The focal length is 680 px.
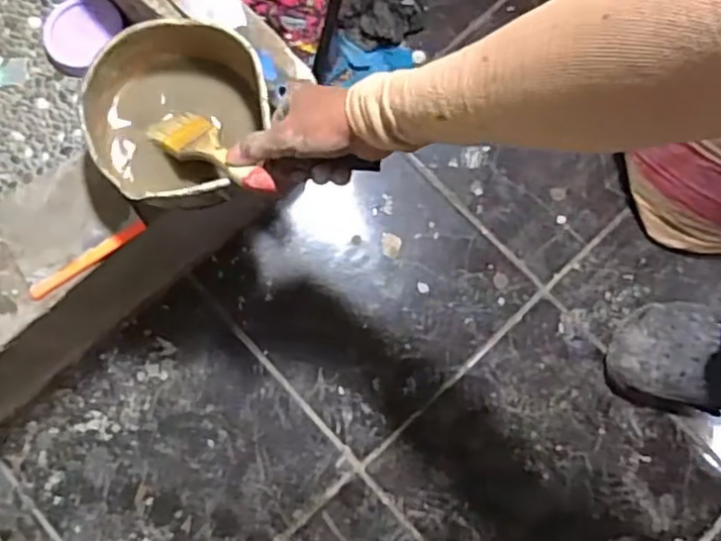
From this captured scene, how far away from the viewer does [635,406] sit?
2.725 ft

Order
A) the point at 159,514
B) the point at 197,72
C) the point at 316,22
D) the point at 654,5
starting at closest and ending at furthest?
the point at 654,5, the point at 197,72, the point at 159,514, the point at 316,22

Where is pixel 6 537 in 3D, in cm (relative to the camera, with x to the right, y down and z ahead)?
(-39.9, 30.1, 73.4)

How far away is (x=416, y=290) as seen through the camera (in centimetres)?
83.6

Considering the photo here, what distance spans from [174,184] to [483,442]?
455mm

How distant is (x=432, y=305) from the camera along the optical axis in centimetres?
83.5

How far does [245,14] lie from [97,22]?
235 millimetres

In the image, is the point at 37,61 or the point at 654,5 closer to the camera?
the point at 654,5

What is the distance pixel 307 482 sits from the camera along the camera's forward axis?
0.780 meters

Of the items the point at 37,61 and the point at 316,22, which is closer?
the point at 37,61

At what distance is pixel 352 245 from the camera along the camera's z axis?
83.2 centimetres

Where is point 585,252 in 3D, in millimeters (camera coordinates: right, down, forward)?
(267, -24, 863)

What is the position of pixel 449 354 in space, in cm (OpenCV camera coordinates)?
(10.1, 9.7, 82.4)

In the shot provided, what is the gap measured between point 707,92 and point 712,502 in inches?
25.56

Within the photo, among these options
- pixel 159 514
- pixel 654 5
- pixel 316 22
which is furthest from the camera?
pixel 316 22

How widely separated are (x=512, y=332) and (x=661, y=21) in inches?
21.77

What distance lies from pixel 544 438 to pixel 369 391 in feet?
0.664

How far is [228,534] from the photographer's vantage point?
762 millimetres

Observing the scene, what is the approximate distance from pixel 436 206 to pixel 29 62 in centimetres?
52.4

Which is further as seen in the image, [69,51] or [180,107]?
[69,51]

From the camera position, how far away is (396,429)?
798 millimetres

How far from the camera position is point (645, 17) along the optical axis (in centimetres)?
31.7

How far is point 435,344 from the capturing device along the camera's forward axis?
2.708 ft
